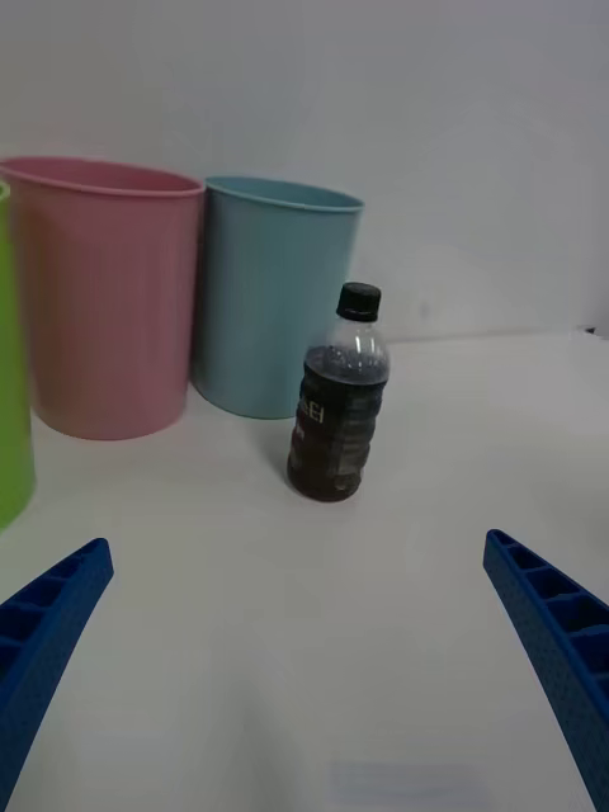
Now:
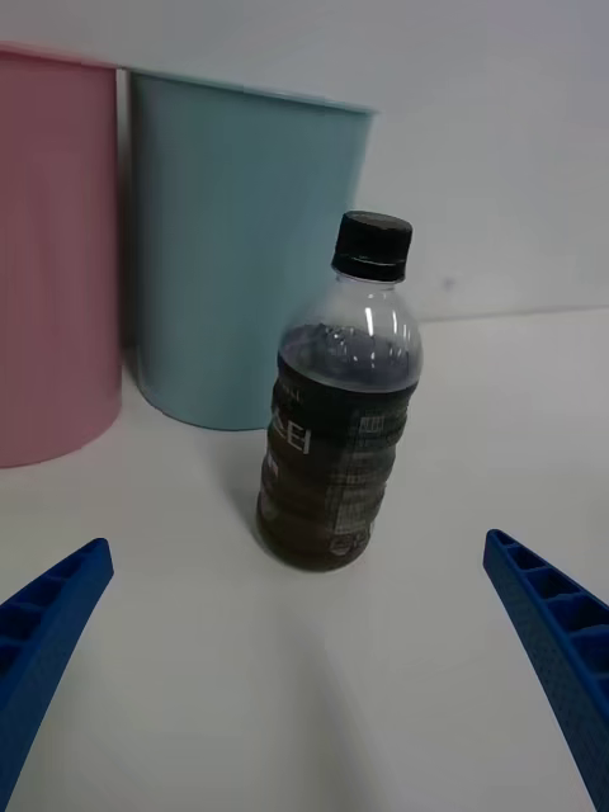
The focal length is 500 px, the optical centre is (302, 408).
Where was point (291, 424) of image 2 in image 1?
[312, 404]
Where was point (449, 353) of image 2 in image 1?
[425, 365]
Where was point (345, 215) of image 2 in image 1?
[344, 285]
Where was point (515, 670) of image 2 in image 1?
[447, 554]
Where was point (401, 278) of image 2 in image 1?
[375, 320]
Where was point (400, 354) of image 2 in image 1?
[376, 363]
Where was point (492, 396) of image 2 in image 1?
[455, 397]
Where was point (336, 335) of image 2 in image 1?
[339, 352]
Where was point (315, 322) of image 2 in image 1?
[326, 345]
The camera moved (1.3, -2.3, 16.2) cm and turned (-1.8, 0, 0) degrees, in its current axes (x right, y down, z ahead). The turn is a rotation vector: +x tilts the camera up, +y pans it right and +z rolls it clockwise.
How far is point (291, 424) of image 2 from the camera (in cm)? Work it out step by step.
Match in image 1: (312, 404)
Lens distortion: small
With the camera's turn undone = (312, 404) rotated by (1.8, 0, 0) degrees = (312, 388)
Disparity in y = 388 − 424 = -36 px
Pixels from centre = 388 − 408 = -20 px
Depth = (focal length × move down − pixels from centre × move ahead) ÷ disparity = (500 × (-2.3) − (-20) × 16.2) ÷ (-36) = (-1150 − (-324)) ÷ (-36) = -826 ÷ (-36) = 22.9 cm
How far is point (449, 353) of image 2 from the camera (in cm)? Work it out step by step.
Match in image 1: (425, 365)
Lens distortion: small
With the camera's turn undone = (425, 365) rotated by (1.8, 0, 0) degrees = (425, 349)
Disparity in x = 425 − 449 = -24 px
Pixels from centre = 425 − 302 = 123 px
Depth = (focal length × move right − pixels from centre × move ahead) ÷ disparity = (500 × 1.3 − 123 × 16.2) ÷ (-24) = (650 − 1992.6) ÷ (-24) = -1342.6 ÷ (-24) = 55.9 cm
